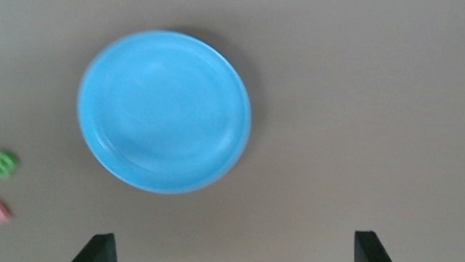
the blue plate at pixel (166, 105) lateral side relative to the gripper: left
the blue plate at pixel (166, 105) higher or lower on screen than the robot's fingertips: higher
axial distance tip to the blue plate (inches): 12.9
